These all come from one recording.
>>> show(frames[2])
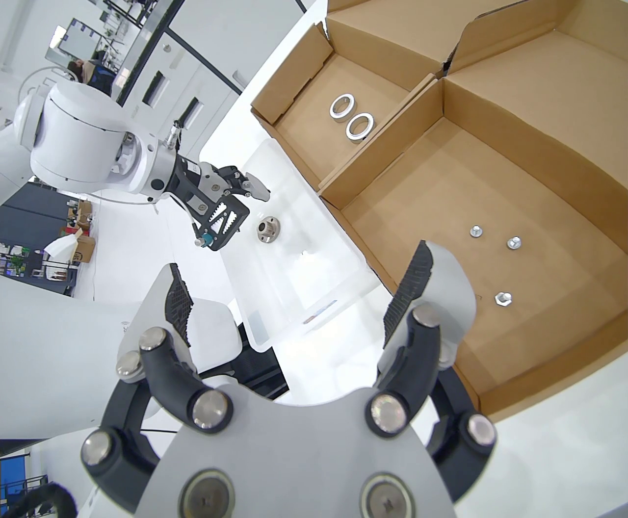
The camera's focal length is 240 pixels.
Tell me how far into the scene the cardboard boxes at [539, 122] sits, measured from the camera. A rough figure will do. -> 0.21 meters
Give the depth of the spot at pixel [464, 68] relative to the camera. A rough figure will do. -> 0.27 meters
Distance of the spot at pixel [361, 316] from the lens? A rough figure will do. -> 0.34 meters
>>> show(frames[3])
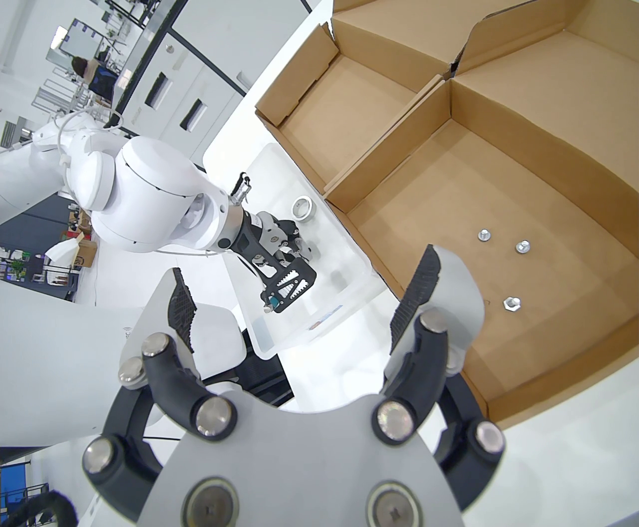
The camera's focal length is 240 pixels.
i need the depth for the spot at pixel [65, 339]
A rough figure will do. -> 0.33 meters
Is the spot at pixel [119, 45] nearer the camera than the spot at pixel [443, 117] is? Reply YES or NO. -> NO
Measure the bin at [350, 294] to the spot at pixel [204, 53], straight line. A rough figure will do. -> 0.94 meters
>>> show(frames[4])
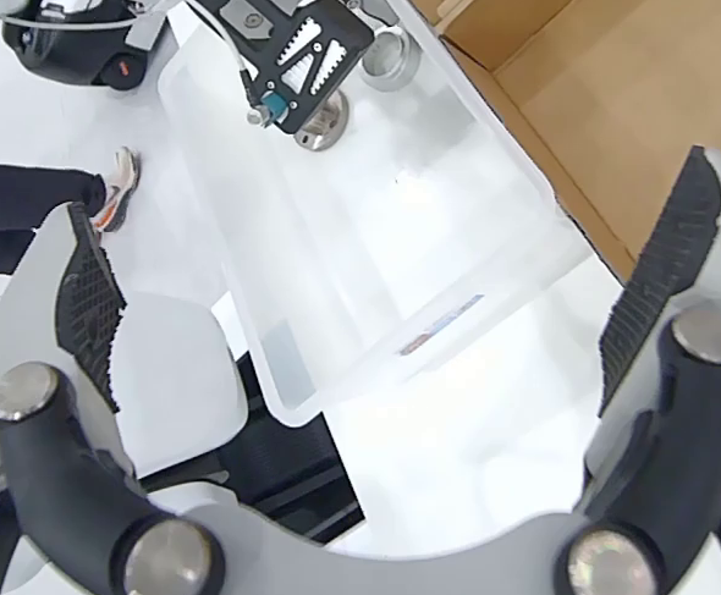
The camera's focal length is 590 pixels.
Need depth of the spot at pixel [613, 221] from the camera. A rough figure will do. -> 0.32 meters
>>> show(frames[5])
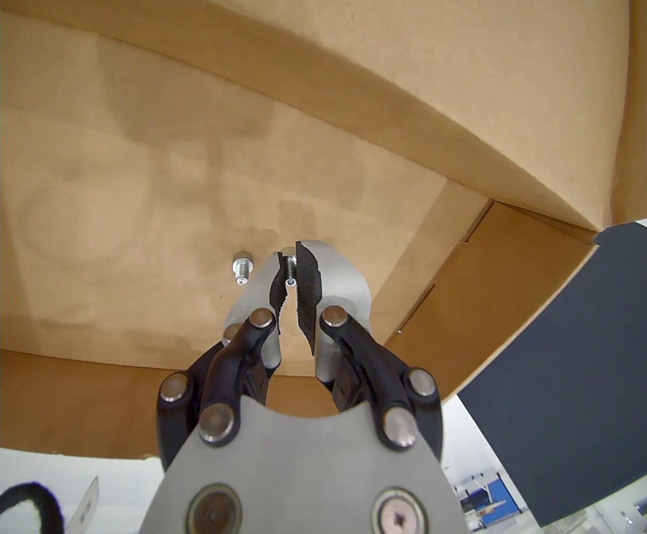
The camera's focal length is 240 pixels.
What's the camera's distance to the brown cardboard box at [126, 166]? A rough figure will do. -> 0.11 meters
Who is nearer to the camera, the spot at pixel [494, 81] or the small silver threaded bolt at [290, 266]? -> the spot at pixel [494, 81]
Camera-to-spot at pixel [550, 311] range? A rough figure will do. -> 0.34 meters
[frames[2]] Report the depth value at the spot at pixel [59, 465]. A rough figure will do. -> 2.11 meters
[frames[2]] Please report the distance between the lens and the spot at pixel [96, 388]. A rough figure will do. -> 0.33 meters
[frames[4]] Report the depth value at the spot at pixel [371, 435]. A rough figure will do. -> 0.43 meters
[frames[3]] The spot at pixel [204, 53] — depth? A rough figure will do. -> 0.76 meters
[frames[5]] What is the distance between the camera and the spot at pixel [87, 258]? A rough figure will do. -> 0.13 meters
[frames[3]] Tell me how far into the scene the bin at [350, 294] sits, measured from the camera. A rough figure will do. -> 0.29 meters
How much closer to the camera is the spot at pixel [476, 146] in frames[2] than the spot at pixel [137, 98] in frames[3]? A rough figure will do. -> 0.48 meters
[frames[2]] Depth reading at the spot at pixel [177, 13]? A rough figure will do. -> 0.66 meters
